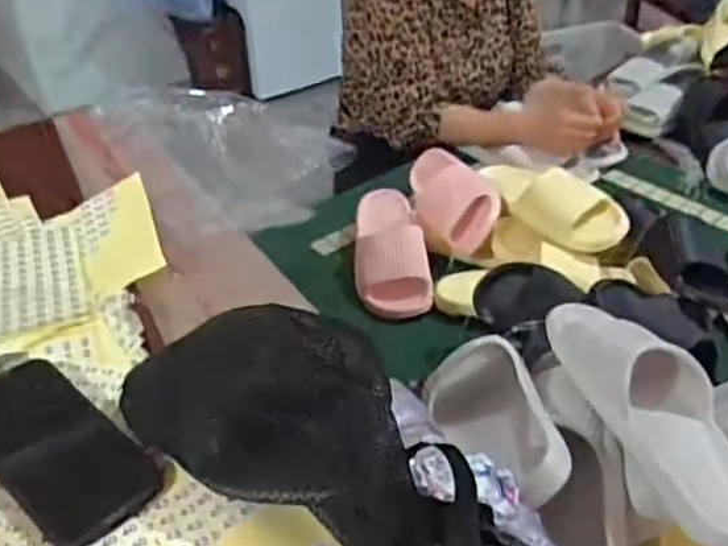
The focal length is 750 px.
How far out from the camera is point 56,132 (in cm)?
98.2

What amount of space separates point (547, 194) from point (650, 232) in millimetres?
149

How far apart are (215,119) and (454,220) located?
1.306ft

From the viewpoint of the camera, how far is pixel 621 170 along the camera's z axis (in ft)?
4.580

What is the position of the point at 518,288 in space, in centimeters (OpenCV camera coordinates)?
(19.6, 2.0, 94.8)

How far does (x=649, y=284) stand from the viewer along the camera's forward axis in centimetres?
104.0

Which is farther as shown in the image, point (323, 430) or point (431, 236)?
point (431, 236)

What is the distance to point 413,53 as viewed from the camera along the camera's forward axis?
144.7 cm

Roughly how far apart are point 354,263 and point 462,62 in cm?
62.2

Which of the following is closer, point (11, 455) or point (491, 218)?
point (11, 455)

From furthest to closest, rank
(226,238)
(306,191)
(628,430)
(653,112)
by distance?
(653,112), (306,191), (226,238), (628,430)

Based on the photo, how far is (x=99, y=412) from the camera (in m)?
0.545

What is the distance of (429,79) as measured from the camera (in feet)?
4.826

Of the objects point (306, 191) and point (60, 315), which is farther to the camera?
point (306, 191)

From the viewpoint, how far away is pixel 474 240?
44.29 inches

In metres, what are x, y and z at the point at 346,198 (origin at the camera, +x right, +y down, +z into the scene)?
(-0.030, -0.128, 1.311)

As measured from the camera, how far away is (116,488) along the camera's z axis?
506 millimetres

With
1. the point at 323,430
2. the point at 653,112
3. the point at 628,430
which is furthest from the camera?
the point at 653,112

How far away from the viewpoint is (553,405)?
65.7cm

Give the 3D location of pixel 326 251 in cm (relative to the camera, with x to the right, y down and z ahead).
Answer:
(-5.9, -3.4, 120.2)

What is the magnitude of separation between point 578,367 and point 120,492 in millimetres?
385

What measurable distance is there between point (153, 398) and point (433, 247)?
0.666 meters

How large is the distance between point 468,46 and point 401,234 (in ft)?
2.007
